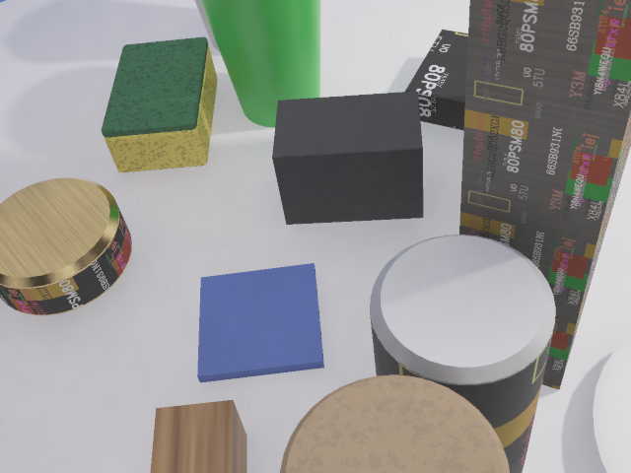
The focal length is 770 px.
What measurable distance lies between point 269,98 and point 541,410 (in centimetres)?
26.3

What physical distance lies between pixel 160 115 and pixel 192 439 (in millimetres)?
230

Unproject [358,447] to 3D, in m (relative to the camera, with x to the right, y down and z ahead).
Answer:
(0.012, 0.059, 0.213)

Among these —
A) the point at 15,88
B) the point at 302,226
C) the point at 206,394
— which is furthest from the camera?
the point at 15,88

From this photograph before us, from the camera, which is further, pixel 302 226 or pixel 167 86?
pixel 167 86

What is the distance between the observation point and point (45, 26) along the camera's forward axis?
65.3 cm

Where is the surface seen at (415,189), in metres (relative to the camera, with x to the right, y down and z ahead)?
(0.058, -0.027, 0.445)

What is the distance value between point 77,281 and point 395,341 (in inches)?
9.00

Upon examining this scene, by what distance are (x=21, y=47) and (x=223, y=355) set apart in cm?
37.0

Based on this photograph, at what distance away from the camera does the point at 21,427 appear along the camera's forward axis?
401mm

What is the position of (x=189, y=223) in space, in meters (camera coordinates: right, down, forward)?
(-0.079, -0.008, 0.483)

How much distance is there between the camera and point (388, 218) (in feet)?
1.525

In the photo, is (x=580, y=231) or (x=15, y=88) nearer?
(x=580, y=231)

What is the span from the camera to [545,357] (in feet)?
0.898

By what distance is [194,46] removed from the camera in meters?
0.541

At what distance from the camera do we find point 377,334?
274 mm

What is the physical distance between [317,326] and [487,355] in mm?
165

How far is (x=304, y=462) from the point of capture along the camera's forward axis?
8.33 inches

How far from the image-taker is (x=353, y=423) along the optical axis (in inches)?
8.57

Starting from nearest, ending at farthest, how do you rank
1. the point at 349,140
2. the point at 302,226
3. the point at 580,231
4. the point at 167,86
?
the point at 580,231 → the point at 349,140 → the point at 302,226 → the point at 167,86

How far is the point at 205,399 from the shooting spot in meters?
0.399

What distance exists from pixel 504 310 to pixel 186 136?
0.284 metres
